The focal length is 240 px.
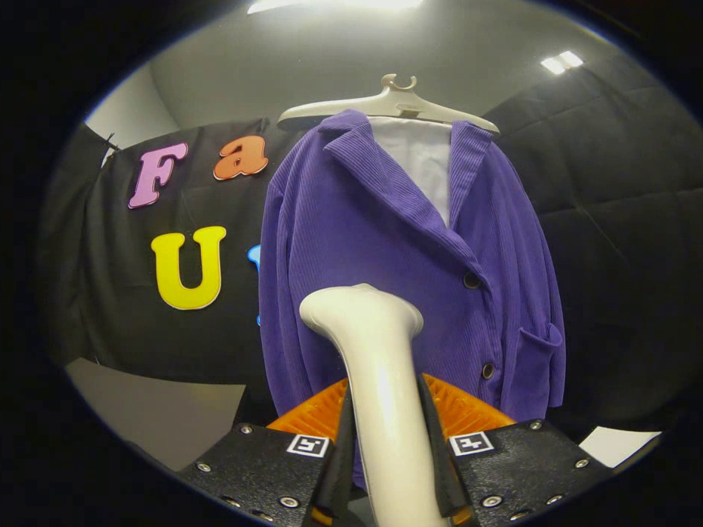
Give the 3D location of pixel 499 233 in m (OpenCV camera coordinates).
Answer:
(0.175, -0.043, 0.250)

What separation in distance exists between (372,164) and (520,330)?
0.266m

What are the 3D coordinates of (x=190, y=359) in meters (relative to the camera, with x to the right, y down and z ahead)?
(-0.560, 0.351, 0.626)

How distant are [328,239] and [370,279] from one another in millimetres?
62

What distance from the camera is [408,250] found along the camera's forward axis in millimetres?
242

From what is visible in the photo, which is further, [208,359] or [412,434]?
[208,359]

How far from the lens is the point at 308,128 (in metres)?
0.325

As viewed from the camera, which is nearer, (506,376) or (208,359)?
(506,376)

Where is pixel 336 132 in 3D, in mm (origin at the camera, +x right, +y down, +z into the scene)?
(-25, -181, 254)

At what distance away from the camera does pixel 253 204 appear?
2.653ft

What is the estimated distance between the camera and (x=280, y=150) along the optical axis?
863 mm

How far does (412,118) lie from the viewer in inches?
11.93

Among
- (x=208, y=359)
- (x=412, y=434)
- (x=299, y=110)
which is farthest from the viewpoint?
(x=208, y=359)

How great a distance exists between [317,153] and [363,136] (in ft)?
0.191

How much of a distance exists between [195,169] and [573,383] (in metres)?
1.624

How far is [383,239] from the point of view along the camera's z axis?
0.806 ft

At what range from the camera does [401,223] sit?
0.794ft

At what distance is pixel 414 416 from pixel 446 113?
1.520ft

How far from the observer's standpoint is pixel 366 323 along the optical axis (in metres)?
0.142

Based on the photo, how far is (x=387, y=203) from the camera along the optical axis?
0.753ft

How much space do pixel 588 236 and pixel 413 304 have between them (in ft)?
2.091

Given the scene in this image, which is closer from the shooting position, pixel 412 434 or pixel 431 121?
pixel 412 434

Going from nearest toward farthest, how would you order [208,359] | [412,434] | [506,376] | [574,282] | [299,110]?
1. [412,434]
2. [506,376]
3. [299,110]
4. [574,282]
5. [208,359]
